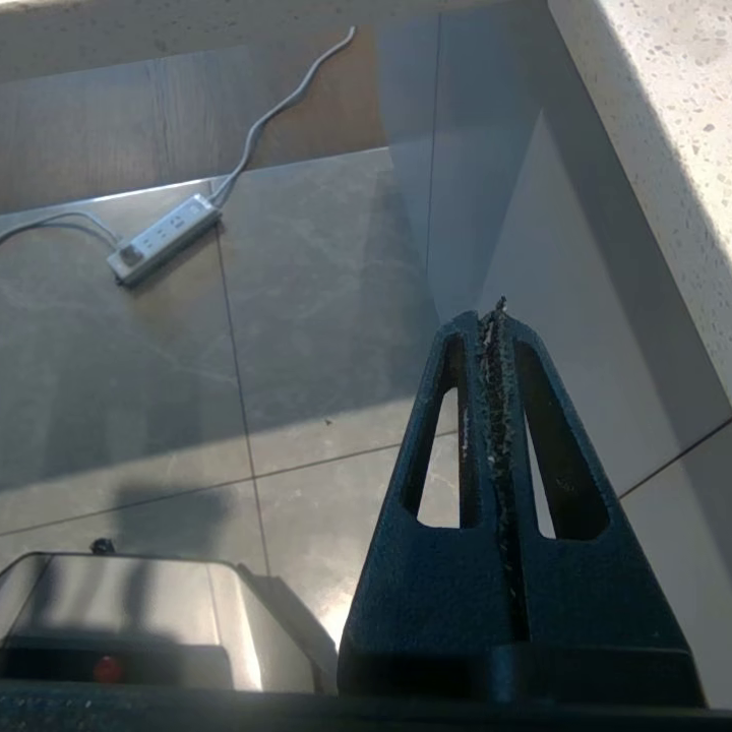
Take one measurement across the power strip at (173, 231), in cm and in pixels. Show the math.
Real size ≈ 20.1 cm
Endpoints: (115, 275), (210, 204)
Size in pixels = sqrt((210 - 115)^2 + (275 - 204)^2) = 119 px
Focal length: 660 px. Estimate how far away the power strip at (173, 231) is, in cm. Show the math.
Depth = focal length * real size / size in pixels = 660 * 20.1 / 119 = 111.5 cm
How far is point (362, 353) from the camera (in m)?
1.092
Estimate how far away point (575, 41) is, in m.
0.314
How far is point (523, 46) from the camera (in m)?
0.455
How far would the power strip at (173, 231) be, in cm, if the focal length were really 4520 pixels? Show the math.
Depth = focal length * real size / size in pixels = 4520 * 20.1 / 119 = 763.5 cm
